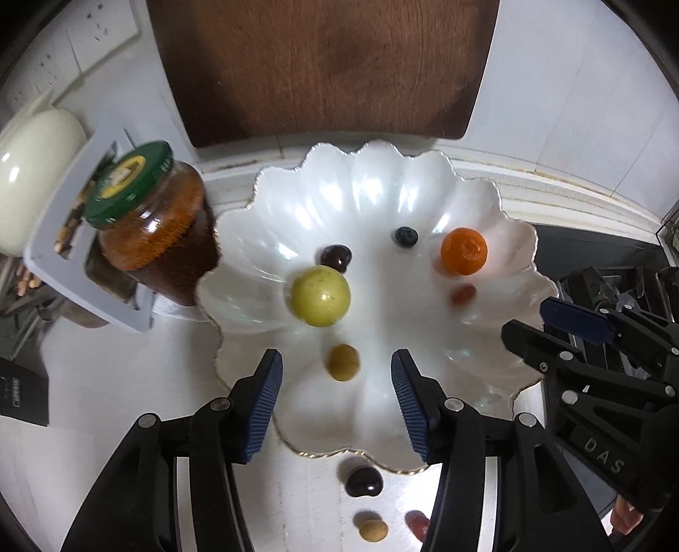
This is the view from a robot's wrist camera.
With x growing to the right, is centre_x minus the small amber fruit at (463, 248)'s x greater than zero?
No.

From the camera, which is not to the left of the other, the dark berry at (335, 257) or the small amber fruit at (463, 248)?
The small amber fruit.

